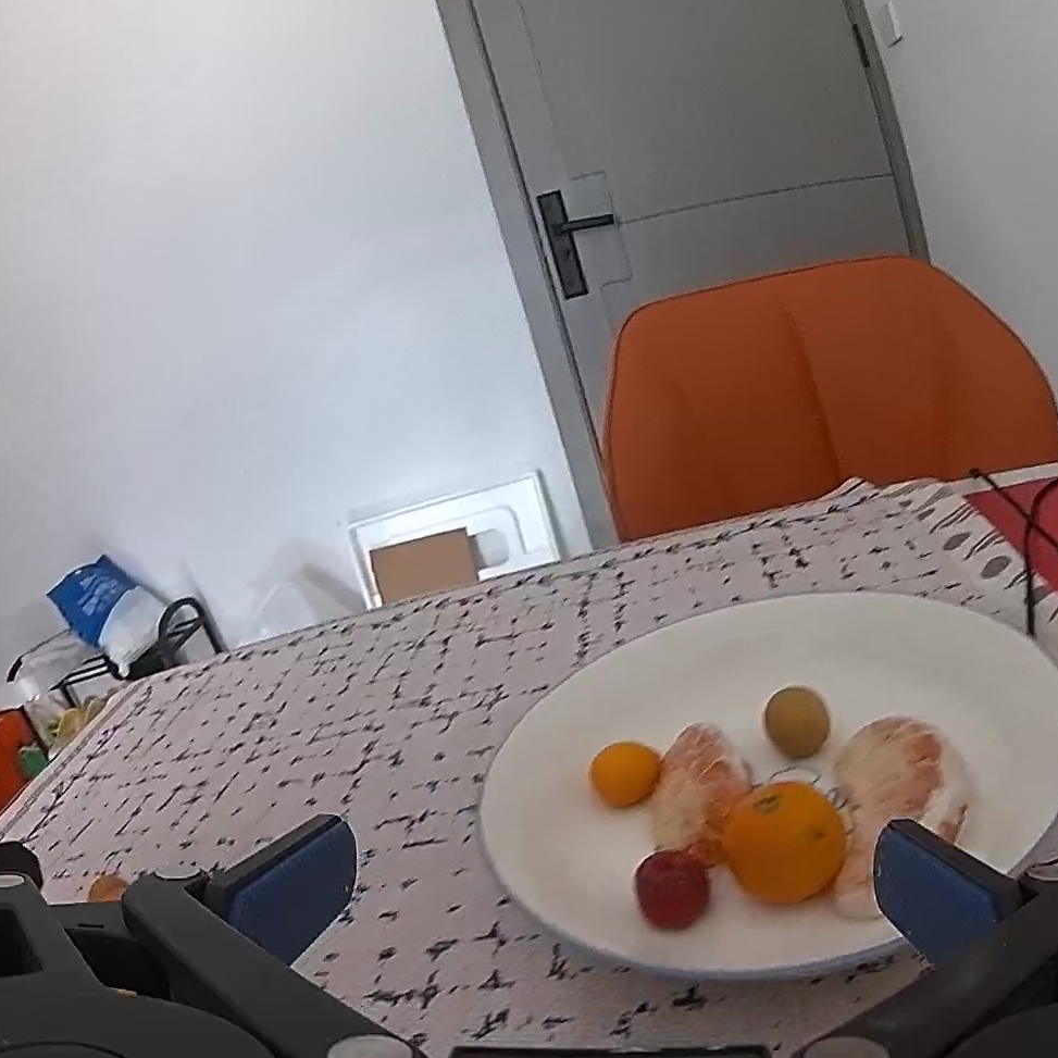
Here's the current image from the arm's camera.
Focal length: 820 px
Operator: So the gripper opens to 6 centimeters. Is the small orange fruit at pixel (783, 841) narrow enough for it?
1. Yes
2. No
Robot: 1
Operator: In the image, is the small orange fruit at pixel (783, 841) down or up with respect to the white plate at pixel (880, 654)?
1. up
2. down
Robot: 2
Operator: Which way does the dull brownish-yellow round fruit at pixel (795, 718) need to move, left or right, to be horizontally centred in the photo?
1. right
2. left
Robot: 2
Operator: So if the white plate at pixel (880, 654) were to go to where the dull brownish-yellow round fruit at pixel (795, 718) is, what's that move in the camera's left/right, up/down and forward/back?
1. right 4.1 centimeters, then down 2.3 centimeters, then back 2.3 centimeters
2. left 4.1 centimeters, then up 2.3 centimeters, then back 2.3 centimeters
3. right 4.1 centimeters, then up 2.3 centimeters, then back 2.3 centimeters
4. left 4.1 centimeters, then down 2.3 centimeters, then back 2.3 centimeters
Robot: 4
